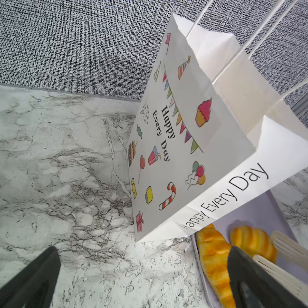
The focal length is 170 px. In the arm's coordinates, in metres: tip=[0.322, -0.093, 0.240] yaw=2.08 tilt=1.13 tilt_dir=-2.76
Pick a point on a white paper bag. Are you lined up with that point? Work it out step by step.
White paper bag: pixel (195, 149)
Spot straight below the gripper: (103, 284)
Error right in the image ≈ 0.057 m
Error up in the image ≈ 0.090 m
Image right, in the arm's axes = (cos(yaw), sin(yaw)) = (cos(2.08), sin(2.08)) = (-0.487, 0.873)
Image up, in the arm's axes = (-sin(yaw), cos(yaw)) = (-0.873, -0.487)
Move = error right × image right + error up × image up = 0.057 × (-0.487, 0.873) + 0.090 × (-0.873, -0.487) = (-0.106, 0.006) m
Goal = tip + move = (0.322, -0.093) + (-0.106, 0.006) = (0.216, -0.087) m
Length of the move = √((-0.106)² + 0.006²) = 0.106 m
Lined up (within 0.02 m)? 0.106 ≥ 0.02, so no
